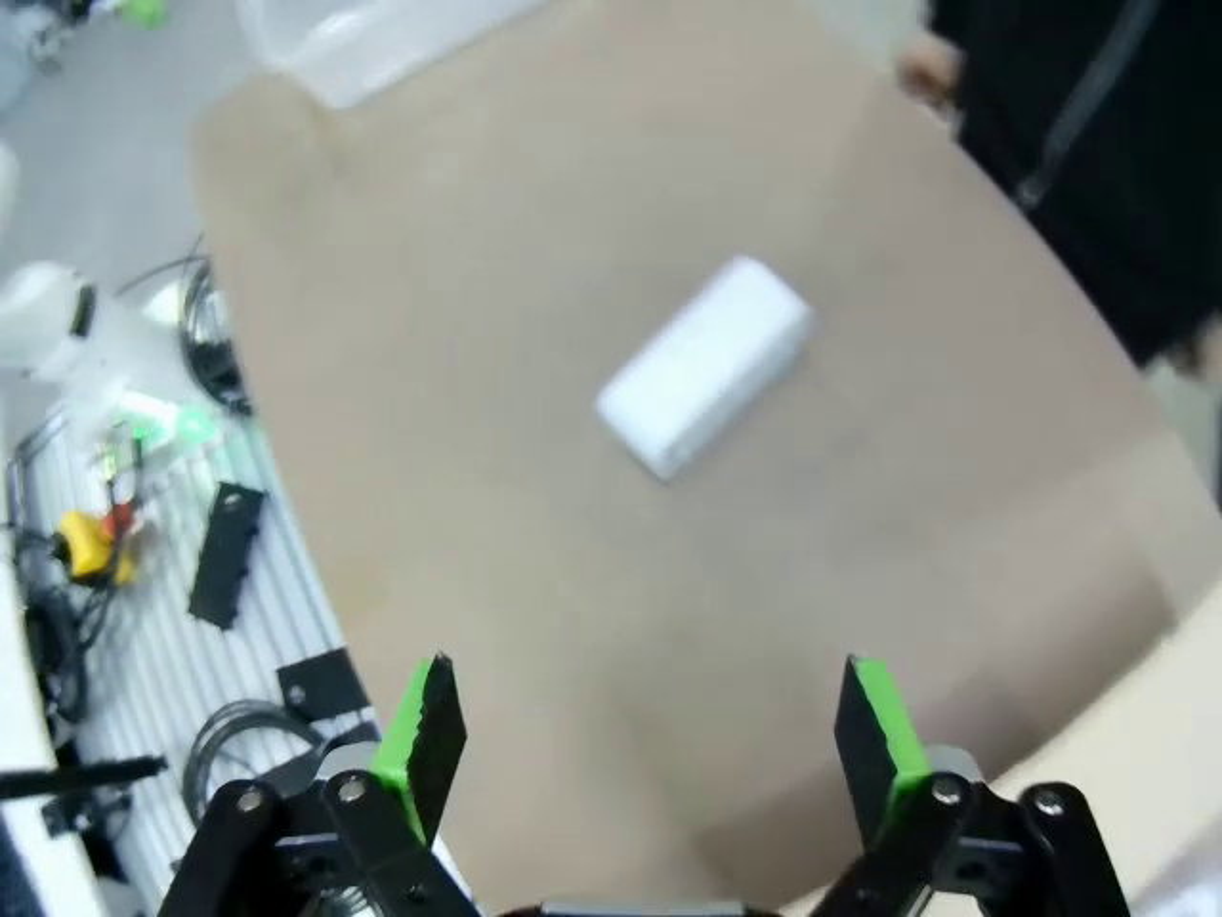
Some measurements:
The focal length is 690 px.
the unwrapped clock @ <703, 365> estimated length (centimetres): 13.3
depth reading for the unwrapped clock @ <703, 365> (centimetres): 38.3
